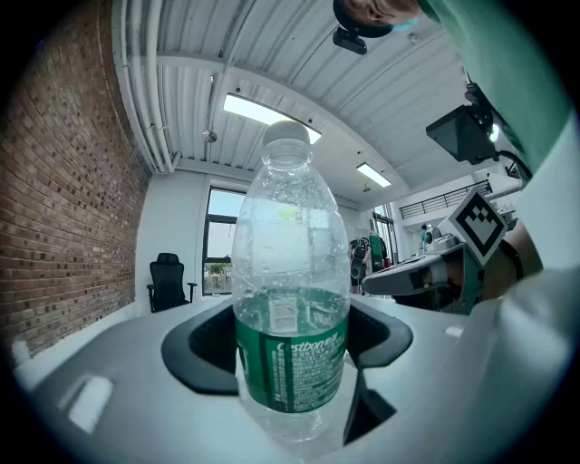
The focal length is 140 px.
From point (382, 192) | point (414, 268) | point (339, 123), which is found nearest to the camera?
point (414, 268)

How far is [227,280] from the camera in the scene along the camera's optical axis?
248.9 centimetres

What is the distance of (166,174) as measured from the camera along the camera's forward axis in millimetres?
1921

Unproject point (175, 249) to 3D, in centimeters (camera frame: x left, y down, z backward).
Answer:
(185.0, 29.1, -185.0)

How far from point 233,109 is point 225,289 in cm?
284.3

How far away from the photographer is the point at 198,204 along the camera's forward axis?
2177 mm

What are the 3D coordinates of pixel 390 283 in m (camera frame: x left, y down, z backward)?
(-0.126, 0.064, -0.142)

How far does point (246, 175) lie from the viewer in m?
2.657

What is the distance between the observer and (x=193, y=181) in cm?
218.8

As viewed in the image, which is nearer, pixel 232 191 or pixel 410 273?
pixel 410 273

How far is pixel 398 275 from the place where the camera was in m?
0.136

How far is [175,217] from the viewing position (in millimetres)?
1931

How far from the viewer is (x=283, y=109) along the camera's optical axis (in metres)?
1.436

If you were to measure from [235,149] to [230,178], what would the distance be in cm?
61.7

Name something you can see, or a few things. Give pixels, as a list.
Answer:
- clear plastic bottle (291,271)

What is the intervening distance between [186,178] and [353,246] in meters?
3.798

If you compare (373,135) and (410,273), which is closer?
(410,273)

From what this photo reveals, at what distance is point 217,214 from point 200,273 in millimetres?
1221
